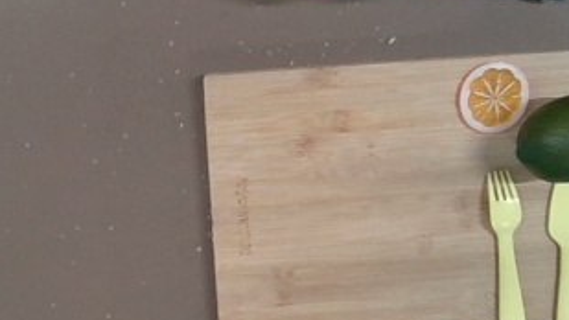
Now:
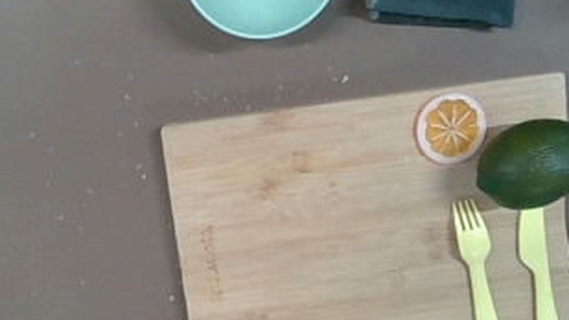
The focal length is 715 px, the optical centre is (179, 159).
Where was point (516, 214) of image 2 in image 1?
[549, 187]
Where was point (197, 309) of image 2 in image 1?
[225, 262]
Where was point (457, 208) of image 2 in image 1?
[492, 178]
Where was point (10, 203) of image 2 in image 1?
[44, 142]
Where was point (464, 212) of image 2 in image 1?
[499, 182]
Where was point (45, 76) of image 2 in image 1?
[89, 16]
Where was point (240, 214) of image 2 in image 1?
[276, 169]
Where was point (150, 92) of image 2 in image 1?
[194, 40]
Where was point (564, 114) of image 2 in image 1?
out of view
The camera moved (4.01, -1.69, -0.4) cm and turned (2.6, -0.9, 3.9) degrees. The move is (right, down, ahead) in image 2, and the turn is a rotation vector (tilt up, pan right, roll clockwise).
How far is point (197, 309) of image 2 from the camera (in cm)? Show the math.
Match in image 1: (225, 262)
Lens distortion: small
Corrected for the turn = (225, 262) rotated by (-2.6, 0.9, -3.9) degrees = (245, 292)
Parallax in x = 245 - 197 = 48 px
Pixels from centre = 245 - 179 = 66 px
Depth = (focal length * move right - pixels from centre * move ahead) / parallax = (715 * 4.01 - 66 * (-0.4)) / 48 = (2867.15 - (-26.4)) / 48 = 2893.55 / 48 = 60.3 cm
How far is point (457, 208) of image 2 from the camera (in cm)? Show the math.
Match in image 1: (492, 178)
Lens distortion: small
Corrected for the turn = (492, 178) rotated by (-2.6, 0.9, -3.9) degrees = (508, 189)
Parallax in x = 508 - 457 = 51 px
Pixels from centre = 508 - 179 = 329 px
Depth = (focal length * move right - pixels from centre * move ahead) / parallax = (715 * 4.01 - 329 * (-0.4)) / 51 = (2867.15 - (-131.6)) / 51 = 2998.75 / 51 = 58.8 cm
